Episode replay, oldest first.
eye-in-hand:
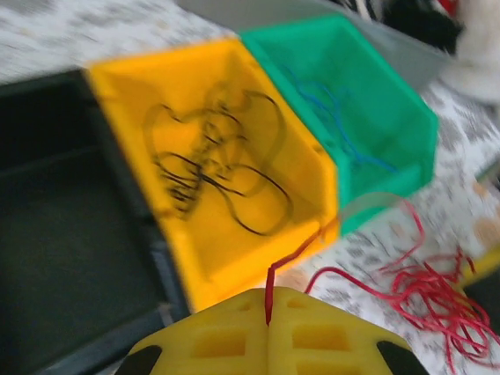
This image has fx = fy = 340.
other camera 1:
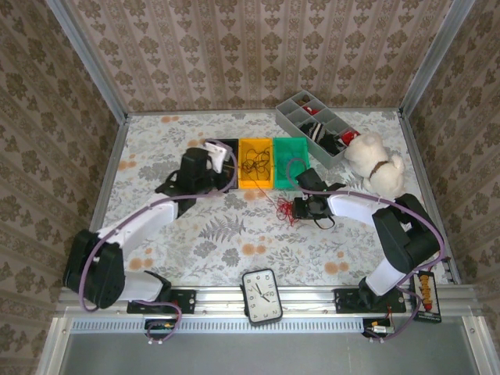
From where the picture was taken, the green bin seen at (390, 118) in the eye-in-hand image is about 314 mm away.
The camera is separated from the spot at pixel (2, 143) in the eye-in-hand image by 238 mm.
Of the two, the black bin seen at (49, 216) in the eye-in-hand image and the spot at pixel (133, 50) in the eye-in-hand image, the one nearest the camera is the black bin seen at (49, 216) in the eye-in-hand image.
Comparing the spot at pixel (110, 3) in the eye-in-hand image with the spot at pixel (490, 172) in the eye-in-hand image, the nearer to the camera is the spot at pixel (490, 172) in the eye-in-hand image.
